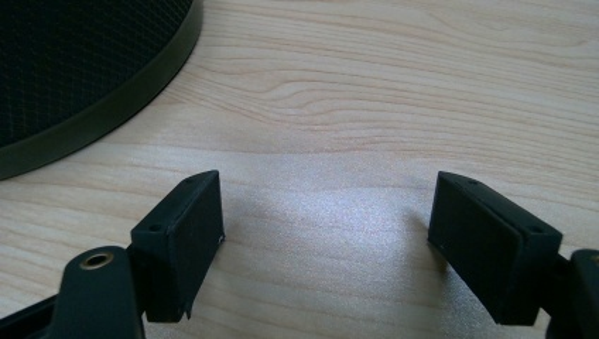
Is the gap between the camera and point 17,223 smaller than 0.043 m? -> no
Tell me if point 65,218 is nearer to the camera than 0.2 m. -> yes
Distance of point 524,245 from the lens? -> 0.060 m
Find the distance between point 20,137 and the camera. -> 0.103 m
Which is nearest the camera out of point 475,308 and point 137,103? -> point 475,308
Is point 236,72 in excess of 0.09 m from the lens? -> yes
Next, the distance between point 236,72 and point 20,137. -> 0.084 m
